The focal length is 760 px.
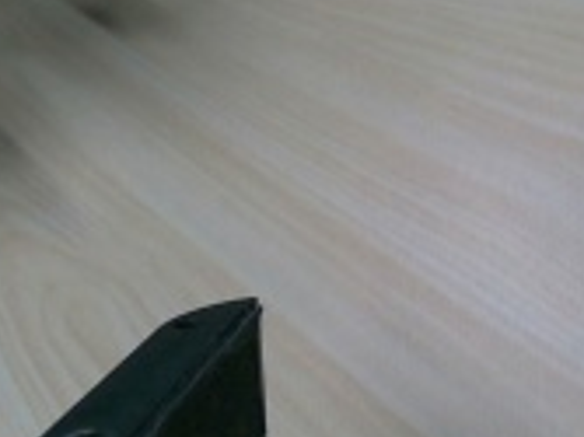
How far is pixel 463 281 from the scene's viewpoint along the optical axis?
173mm

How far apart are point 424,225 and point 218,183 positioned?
73mm

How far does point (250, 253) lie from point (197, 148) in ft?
0.18

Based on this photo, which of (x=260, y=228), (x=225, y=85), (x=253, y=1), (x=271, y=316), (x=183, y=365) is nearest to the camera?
(x=183, y=365)

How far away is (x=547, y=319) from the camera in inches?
6.12

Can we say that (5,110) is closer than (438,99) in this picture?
No

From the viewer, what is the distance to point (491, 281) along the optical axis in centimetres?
16.9

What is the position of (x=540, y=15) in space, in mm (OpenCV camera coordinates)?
(74, -61, 221)

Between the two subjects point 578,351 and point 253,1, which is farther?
point 253,1

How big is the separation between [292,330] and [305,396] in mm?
20

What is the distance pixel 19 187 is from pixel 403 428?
0.18m

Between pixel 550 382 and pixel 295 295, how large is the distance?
0.234 feet

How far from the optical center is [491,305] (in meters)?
0.17

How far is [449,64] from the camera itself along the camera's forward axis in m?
0.23

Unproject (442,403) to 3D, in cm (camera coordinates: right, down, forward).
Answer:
(3.1, 3.9, 15.5)

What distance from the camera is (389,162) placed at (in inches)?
8.26

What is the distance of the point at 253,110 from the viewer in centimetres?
25.4

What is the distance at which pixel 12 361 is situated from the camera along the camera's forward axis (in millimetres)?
227

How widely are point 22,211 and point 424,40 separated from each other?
0.14 metres

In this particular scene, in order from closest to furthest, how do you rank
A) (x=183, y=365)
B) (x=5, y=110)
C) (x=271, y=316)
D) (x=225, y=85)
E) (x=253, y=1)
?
(x=183, y=365), (x=271, y=316), (x=225, y=85), (x=253, y=1), (x=5, y=110)

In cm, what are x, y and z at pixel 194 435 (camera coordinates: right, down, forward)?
(-1.0, 2.2, 7.8)

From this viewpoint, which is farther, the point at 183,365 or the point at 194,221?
the point at 194,221

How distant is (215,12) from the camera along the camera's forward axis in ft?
1.00
